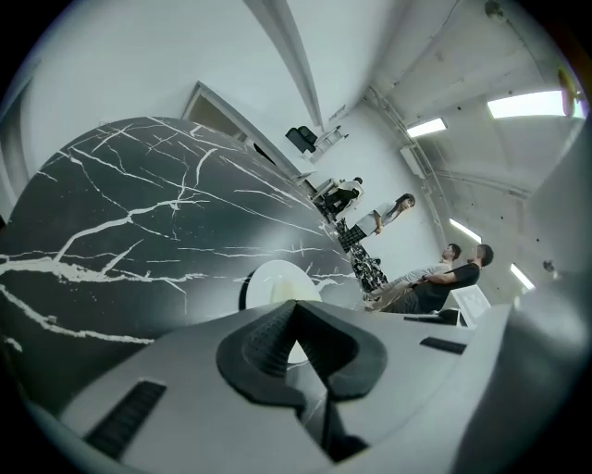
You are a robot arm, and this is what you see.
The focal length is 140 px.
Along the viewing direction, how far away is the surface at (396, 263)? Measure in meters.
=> 4.52 m
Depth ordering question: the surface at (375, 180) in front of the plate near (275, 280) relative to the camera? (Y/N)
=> N
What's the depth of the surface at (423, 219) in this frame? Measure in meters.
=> 3.75 m
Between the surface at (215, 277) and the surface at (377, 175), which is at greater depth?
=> The surface at (377, 175)
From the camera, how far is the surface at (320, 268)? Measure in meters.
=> 0.34 m
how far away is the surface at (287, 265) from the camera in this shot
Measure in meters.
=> 0.24 m
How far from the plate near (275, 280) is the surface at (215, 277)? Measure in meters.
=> 0.09 m
